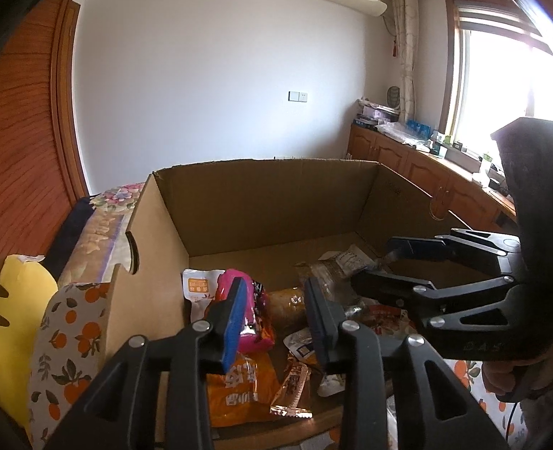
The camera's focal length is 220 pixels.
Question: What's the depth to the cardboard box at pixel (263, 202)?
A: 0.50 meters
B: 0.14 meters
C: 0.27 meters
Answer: C: 0.27 meters

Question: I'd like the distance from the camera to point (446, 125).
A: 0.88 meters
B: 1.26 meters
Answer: B: 1.26 meters

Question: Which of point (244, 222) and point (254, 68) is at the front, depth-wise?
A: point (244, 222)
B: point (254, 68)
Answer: A: point (244, 222)

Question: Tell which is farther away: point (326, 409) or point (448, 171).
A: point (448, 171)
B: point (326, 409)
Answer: A: point (448, 171)

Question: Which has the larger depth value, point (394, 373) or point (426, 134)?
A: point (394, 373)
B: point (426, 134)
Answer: B: point (426, 134)

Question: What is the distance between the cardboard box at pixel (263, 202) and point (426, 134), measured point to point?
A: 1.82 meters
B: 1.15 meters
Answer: A: 1.82 meters

